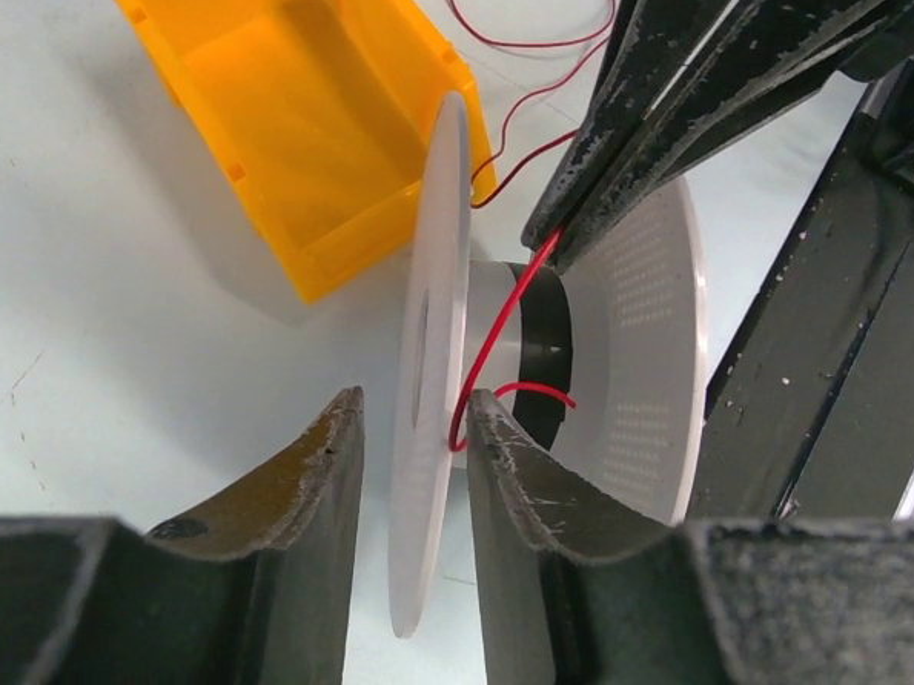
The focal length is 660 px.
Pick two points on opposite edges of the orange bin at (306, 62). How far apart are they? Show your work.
Actual size ≈ 11.7 cm
Opposite edges: (201, 133), (410, 1)
Size in pixels = √((410 - 201)² + (133 - 1)²) = 247 px
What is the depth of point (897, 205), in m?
0.406
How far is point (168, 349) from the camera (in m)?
0.345
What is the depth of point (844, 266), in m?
0.395
